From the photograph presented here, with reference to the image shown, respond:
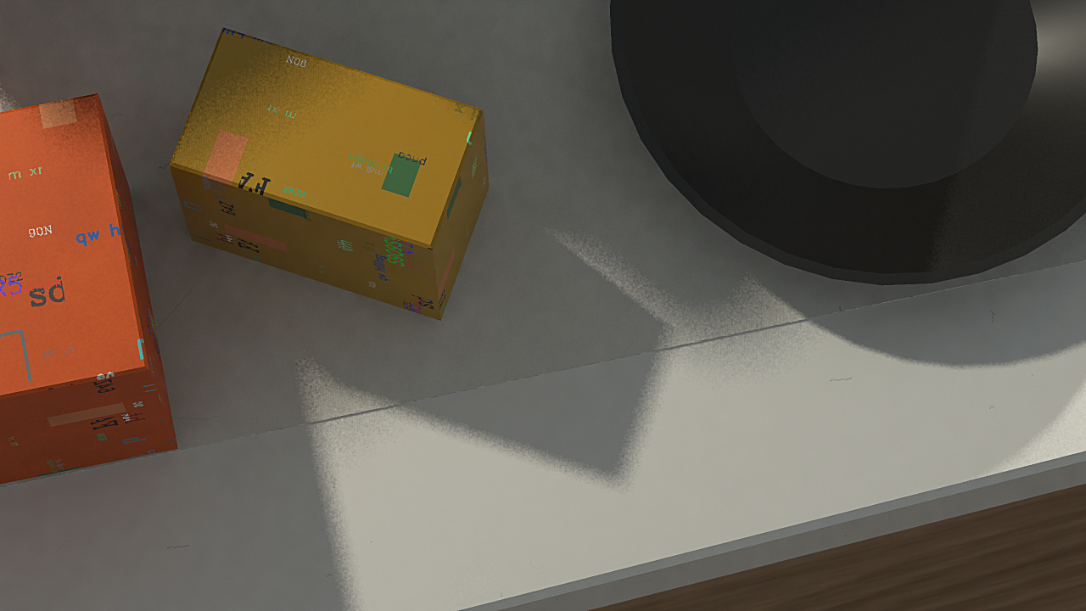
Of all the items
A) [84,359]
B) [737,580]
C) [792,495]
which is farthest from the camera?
[737,580]

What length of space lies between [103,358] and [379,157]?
84 millimetres

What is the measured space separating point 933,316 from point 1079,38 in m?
0.081

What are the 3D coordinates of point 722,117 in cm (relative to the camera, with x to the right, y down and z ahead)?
(4.5, -4.7, 104.8)

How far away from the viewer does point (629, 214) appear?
3.443 feet

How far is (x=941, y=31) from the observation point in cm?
105.9

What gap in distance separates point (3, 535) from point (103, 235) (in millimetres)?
96

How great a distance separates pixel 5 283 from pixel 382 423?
4.43 inches

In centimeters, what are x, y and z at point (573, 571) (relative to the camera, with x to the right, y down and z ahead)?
(0.7, 6.6, 102.3)

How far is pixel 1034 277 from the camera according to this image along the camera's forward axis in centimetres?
104.4

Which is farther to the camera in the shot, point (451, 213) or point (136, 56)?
point (136, 56)

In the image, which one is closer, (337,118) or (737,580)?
(337,118)

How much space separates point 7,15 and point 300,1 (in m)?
0.076

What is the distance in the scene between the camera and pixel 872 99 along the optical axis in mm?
1054

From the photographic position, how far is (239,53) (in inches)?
39.37

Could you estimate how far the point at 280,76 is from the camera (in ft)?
3.275

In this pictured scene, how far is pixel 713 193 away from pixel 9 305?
180 millimetres

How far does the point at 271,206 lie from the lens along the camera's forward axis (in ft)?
3.268

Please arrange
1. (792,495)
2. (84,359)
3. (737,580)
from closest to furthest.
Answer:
(84,359) < (792,495) < (737,580)

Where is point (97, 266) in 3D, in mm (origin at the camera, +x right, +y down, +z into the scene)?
(-104, -9, 972)

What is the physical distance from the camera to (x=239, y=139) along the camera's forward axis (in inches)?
39.11

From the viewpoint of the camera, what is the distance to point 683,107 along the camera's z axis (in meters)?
1.043

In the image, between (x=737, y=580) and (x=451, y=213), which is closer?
(x=451, y=213)
